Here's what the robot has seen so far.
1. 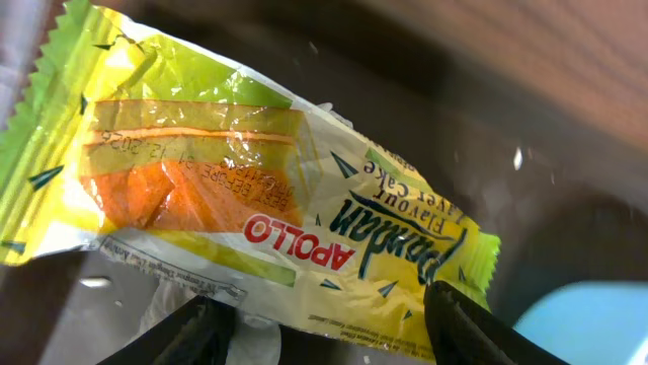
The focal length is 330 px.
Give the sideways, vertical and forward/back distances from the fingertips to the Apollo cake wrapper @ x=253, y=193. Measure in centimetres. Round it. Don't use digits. One centimetre left, four centimetres up, one centimetre back.
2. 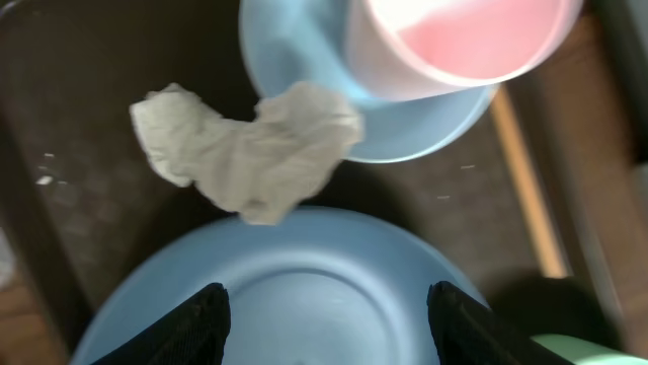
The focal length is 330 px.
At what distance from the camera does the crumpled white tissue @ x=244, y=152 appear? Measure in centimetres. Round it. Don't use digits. Fourteen centimetres.
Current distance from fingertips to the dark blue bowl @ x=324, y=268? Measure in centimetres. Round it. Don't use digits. Ten centimetres.
